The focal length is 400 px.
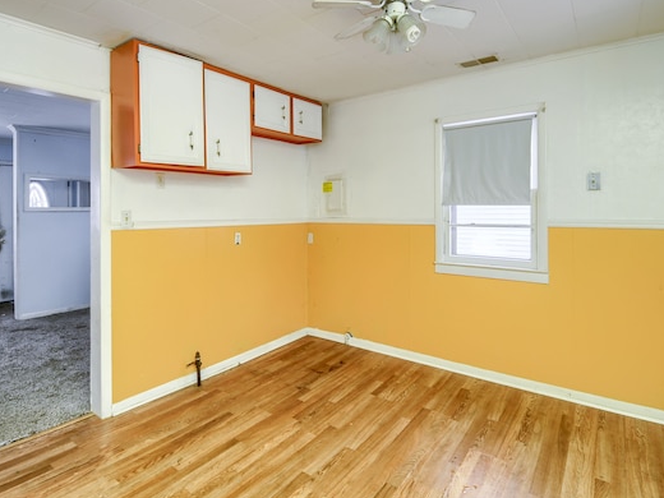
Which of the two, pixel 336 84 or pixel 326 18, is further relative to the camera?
pixel 336 84

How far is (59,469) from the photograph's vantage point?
2.25 m

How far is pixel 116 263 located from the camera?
9.12 feet

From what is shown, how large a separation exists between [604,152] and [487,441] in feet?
6.81

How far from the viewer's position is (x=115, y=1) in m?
2.13

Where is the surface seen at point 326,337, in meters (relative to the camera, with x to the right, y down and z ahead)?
(-0.06, 0.96, 4.30)

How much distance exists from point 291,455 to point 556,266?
7.37 feet

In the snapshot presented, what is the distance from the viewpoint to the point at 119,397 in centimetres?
284

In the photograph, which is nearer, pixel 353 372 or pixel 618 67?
pixel 618 67

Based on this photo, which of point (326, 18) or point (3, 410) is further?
point (3, 410)

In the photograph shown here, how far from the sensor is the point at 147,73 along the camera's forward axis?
2.61 meters

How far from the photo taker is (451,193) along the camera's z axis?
337 cm

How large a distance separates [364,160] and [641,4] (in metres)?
2.30

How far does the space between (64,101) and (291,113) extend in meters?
2.27

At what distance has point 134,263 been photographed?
113 inches

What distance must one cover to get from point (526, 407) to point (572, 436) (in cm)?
37

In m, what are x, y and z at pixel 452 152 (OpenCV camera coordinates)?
(1.04, -0.83, 3.34)

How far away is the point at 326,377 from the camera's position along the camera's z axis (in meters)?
3.37

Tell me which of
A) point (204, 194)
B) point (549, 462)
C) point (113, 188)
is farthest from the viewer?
point (204, 194)

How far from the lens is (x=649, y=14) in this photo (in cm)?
219

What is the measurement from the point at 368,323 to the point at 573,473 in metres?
2.12

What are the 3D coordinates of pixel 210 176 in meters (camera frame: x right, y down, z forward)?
(-1.04, -0.62, 3.39)

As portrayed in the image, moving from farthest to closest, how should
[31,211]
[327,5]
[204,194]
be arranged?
1. [31,211]
2. [204,194]
3. [327,5]
